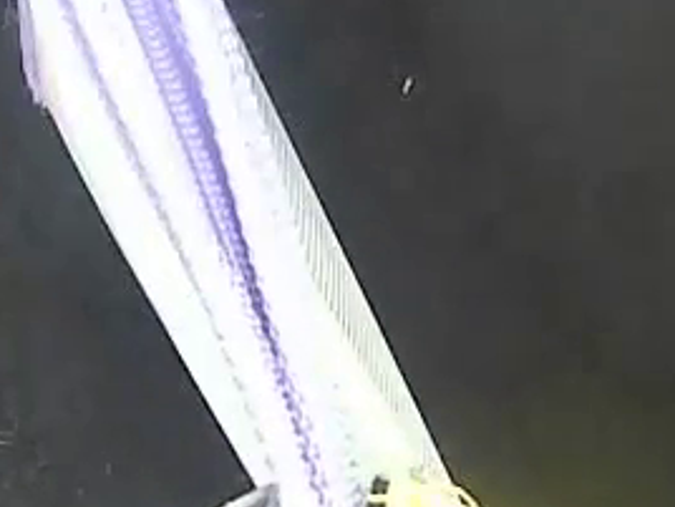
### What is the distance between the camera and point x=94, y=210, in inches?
11.9

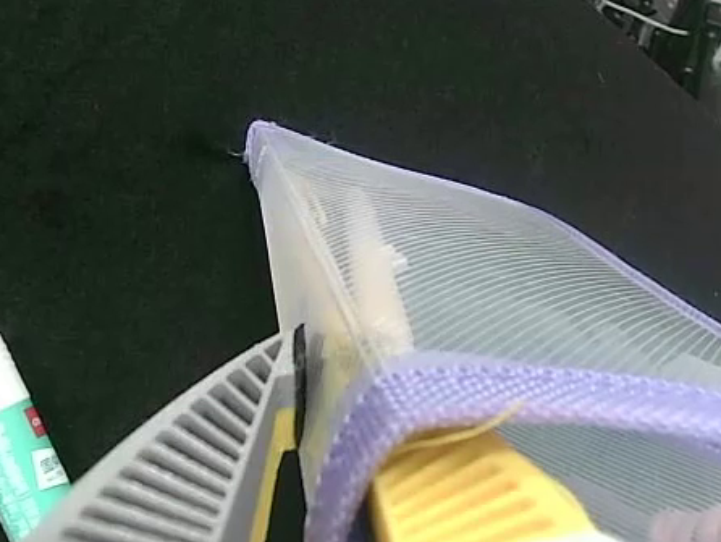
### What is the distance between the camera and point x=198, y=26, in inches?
11.8

